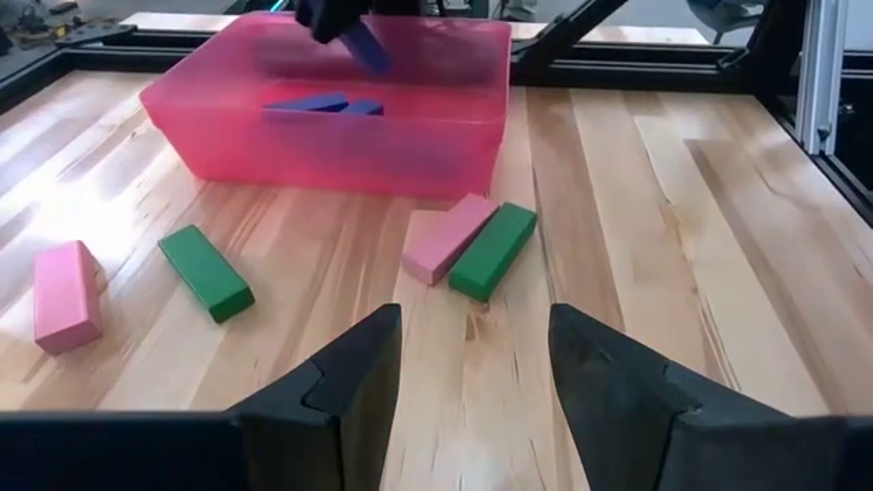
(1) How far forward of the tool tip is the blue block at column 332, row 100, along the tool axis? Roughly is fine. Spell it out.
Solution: thirty-two centimetres
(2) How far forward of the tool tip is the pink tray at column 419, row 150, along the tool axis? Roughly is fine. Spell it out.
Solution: twenty centimetres
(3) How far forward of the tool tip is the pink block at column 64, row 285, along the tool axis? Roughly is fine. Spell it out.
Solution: thirteen centimetres
